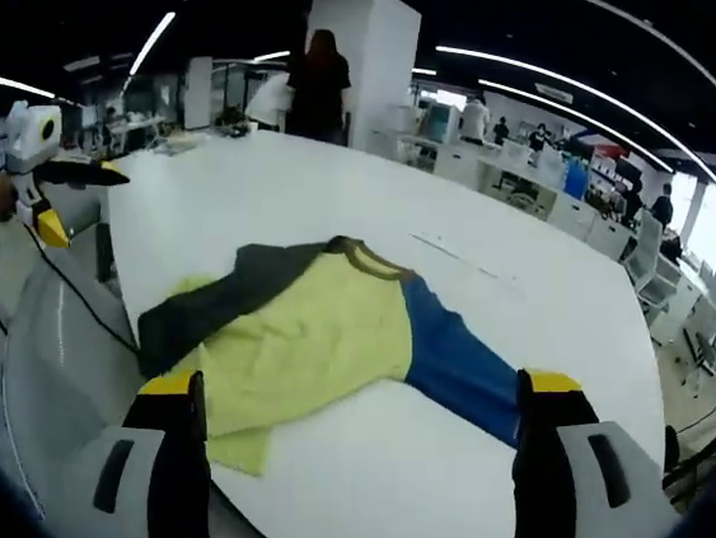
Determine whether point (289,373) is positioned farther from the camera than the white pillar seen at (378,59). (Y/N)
N
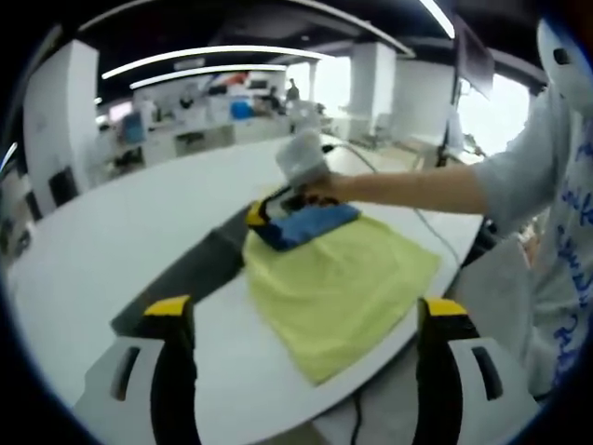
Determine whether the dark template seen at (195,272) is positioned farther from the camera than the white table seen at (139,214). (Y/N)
N
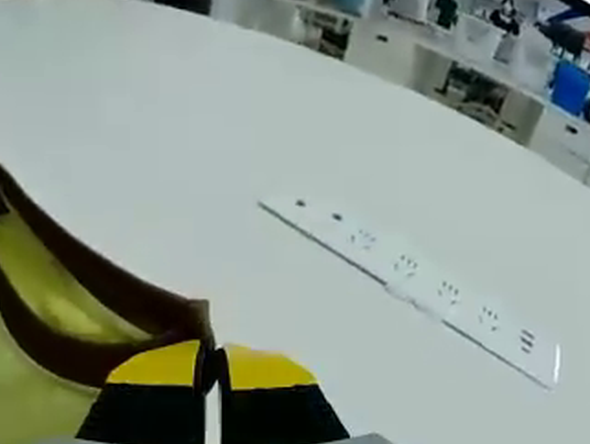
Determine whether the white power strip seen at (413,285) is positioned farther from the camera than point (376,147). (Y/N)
N
